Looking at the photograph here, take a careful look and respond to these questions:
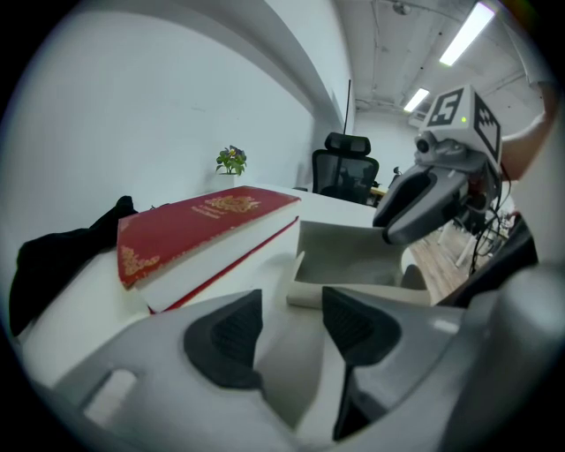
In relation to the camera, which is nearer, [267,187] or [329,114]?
[267,187]

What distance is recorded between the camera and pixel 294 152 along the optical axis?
2.927ft

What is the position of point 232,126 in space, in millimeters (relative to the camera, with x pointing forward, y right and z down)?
(415, -204, -371)

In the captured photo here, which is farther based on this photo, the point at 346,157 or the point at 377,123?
the point at 377,123

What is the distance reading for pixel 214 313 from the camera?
0.179 feet

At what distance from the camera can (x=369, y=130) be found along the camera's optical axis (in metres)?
3.018

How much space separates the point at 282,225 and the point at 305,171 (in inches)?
43.39

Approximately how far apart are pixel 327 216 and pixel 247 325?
283 millimetres

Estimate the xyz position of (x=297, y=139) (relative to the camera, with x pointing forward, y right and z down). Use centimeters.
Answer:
(87.0, 7.6, -61.9)

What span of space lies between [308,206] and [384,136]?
4456mm

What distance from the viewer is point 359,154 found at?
0.846m

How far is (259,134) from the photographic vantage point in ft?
1.797

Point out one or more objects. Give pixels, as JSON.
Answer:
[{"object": "grey-lined tray", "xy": [353, 260]}]

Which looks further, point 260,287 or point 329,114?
point 329,114

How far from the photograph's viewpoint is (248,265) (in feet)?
0.499

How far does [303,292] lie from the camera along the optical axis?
4.31 inches

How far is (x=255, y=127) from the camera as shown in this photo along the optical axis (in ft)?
1.679

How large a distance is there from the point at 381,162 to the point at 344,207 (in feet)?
13.555
